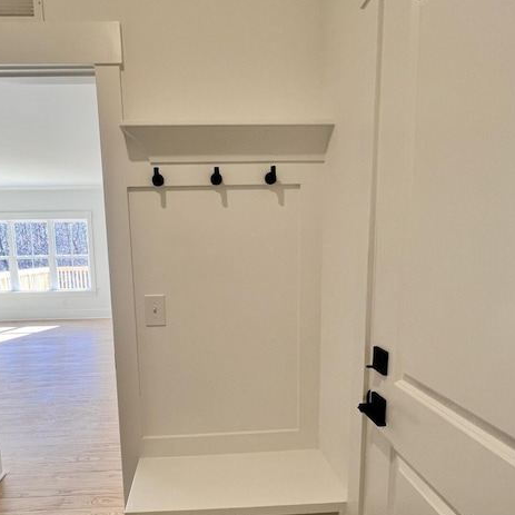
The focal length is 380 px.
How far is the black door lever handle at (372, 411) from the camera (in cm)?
108.9
